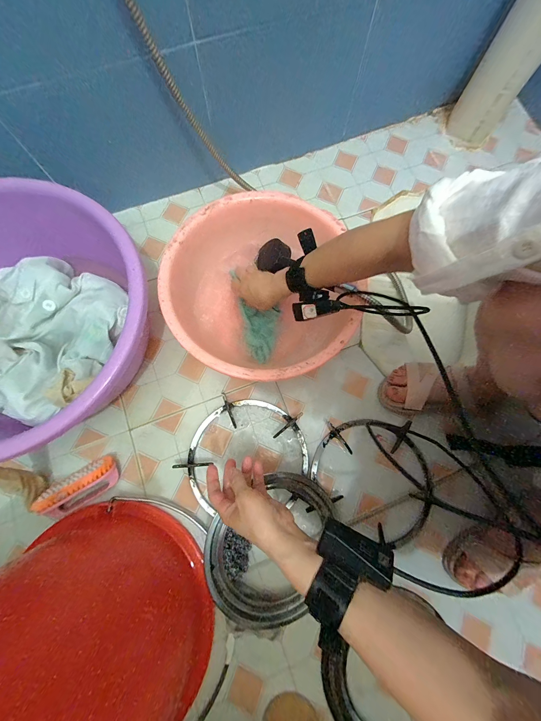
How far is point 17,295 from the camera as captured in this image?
48.2 cm

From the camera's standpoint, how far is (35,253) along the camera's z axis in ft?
1.76

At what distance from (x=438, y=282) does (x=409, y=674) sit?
318 millimetres

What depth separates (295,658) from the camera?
1.406 ft

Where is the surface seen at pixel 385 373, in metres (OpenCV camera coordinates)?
(0.246, 0.028, 0.566)

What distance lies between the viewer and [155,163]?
585mm

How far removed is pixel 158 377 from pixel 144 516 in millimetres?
254

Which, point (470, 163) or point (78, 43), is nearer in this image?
point (78, 43)

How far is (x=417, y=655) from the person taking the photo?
0.22 meters

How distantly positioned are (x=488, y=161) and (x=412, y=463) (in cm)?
81.7

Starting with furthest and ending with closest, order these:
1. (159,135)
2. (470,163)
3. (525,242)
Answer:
(470,163) → (159,135) → (525,242)

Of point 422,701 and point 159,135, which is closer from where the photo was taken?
point 422,701

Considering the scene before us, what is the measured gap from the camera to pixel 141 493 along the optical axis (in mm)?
485

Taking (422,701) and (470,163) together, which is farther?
(470,163)

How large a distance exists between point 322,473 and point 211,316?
0.38 meters

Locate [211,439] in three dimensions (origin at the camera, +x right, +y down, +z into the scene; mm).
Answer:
(-114, 152, 512)

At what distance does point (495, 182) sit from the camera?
0.655 feet

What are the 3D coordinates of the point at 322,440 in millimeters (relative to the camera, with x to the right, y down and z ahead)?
(102, 157, 515)

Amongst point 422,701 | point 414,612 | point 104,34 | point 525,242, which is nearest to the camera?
point 525,242

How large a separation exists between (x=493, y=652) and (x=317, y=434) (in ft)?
1.43

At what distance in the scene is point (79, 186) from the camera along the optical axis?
556mm

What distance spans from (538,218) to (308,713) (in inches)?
26.19

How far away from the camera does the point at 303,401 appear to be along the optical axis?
539 mm
